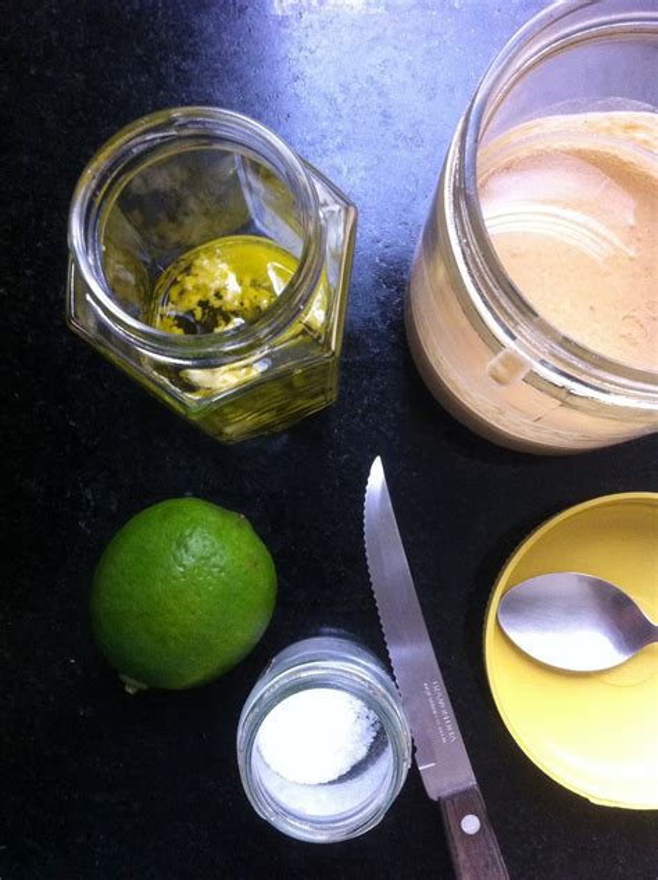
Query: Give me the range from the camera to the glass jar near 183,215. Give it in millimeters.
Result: About 428 mm from the camera.
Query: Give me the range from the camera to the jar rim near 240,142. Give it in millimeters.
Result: About 394 mm from the camera.
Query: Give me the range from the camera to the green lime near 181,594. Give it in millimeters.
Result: About 419 mm from the camera.
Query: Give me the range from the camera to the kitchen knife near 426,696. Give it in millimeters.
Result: About 452 mm from the camera.
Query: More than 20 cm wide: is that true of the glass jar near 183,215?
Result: No
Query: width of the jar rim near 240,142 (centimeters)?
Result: Probably around 6.9 cm.
